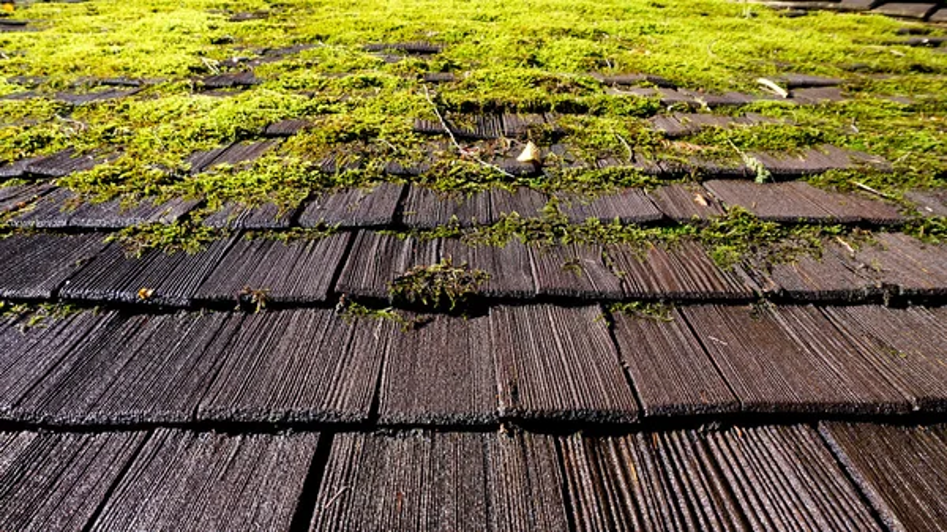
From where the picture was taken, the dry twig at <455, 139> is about 1.03 meters away.
